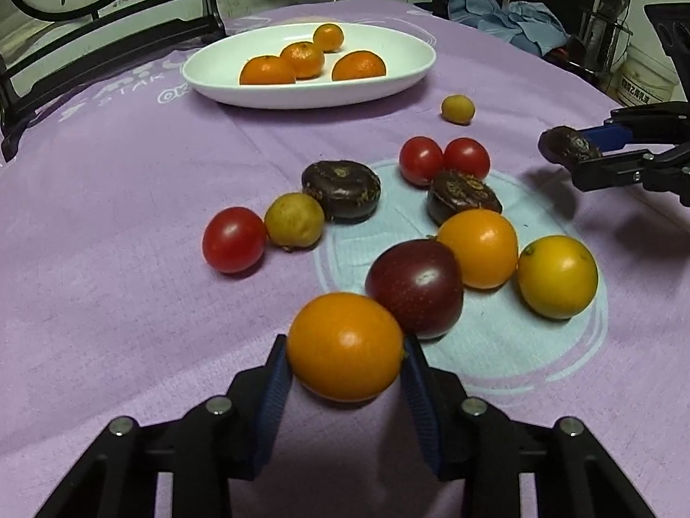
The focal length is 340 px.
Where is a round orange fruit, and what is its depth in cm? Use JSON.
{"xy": [345, 346], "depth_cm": 9.5}
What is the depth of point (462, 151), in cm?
18.2
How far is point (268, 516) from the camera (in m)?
0.086
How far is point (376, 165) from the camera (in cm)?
20.5
